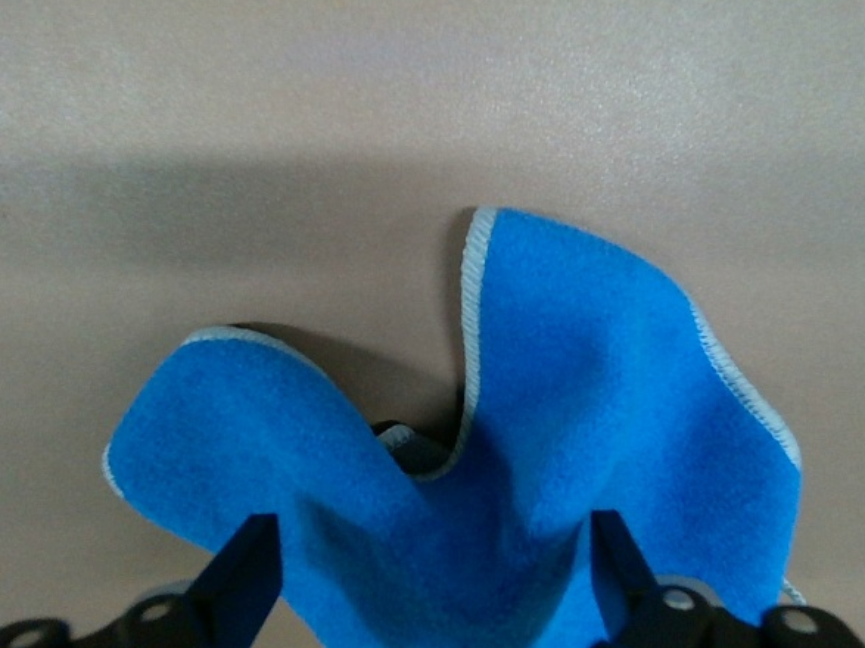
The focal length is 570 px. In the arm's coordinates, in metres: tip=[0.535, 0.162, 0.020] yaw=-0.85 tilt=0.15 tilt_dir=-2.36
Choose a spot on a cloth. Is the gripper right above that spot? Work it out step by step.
Cloth: at (590, 402)
Going straight down, the gripper lands at: (437, 523)
Offset right in the picture ≈ 0.039 m
Offset up in the picture ≈ 0.043 m
Picture right, in the arm's axes = (cos(yaw), sin(yaw)) = (cos(-0.85), sin(-0.85)) = (0.660, -0.751)
Picture up, in the arm's axes = (-sin(yaw), cos(yaw)) = (0.751, 0.660)
Move = offset right × picture right + offset up × picture up = 0.039 × (0.660, -0.751) + 0.043 × (0.751, 0.660) = (0.058, -0.001) m
Goal = tip + move = (0.535, 0.162) + (0.058, -0.001) = (0.593, 0.161) m
Length of the move = √(0.058² + (-0.001)²) = 0.058 m
Lined up (within 0.02 m)? 0.058 ≥ 0.02, so no
